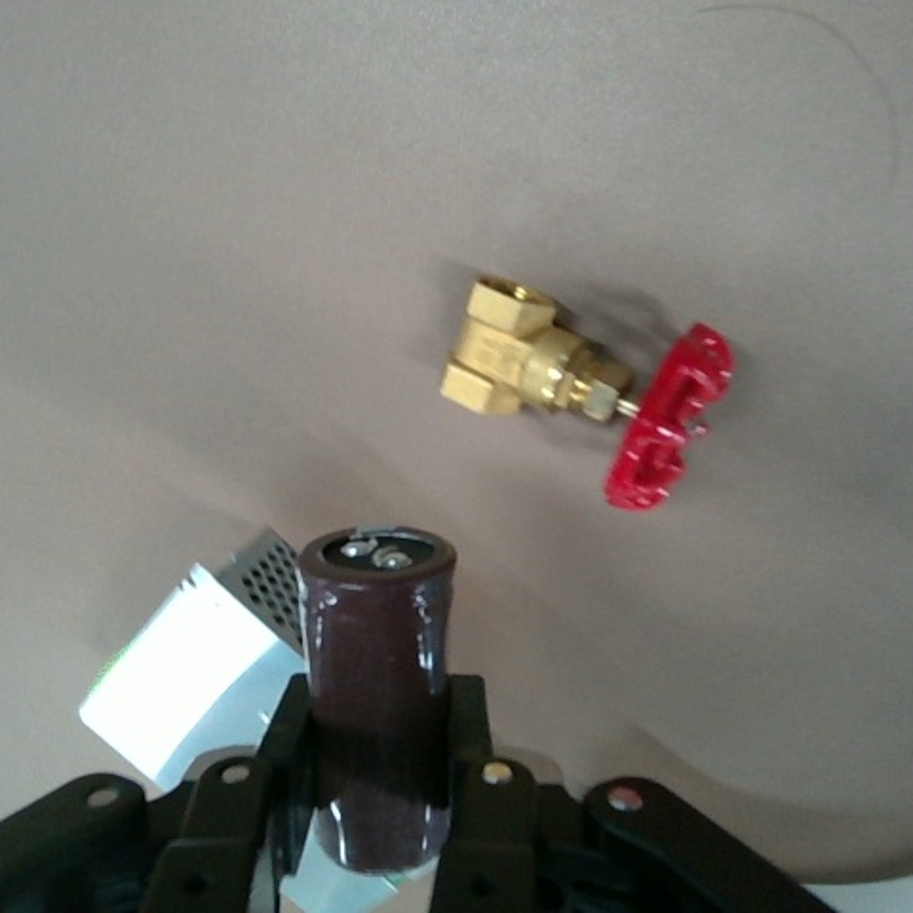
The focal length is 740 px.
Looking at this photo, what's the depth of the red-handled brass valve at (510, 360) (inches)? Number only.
7.9

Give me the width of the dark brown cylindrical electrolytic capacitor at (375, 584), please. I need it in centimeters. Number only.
2.5

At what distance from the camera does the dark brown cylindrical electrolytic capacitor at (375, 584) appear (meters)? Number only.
0.127

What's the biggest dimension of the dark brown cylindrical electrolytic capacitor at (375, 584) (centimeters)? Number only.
6.4

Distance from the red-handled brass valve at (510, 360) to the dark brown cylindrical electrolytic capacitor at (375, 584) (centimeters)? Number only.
9.4

